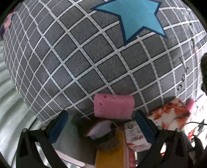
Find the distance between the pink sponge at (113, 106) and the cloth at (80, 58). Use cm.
9.8 cm

